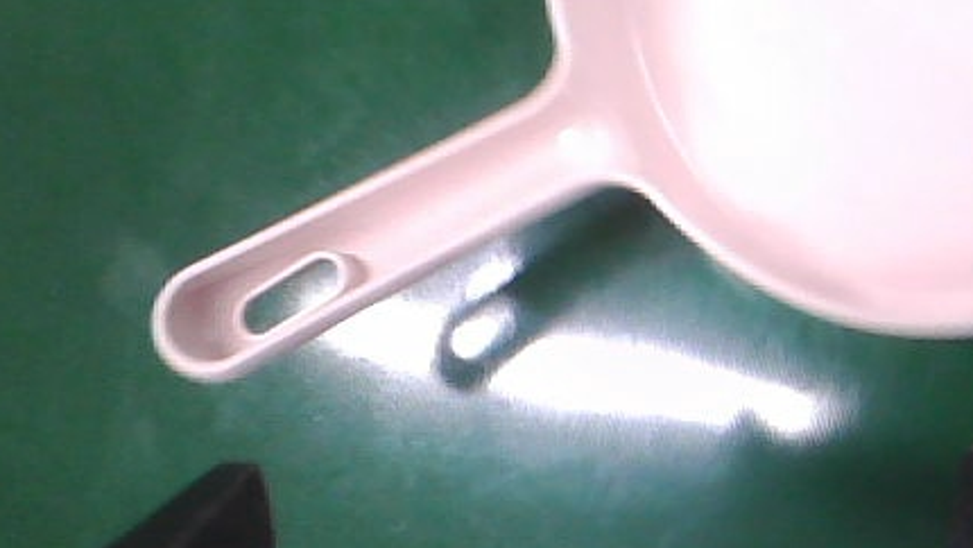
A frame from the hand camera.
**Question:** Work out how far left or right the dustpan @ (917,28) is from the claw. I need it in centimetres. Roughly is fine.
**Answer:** 10 to the right

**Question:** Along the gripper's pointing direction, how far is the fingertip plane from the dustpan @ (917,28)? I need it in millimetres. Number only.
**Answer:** 244

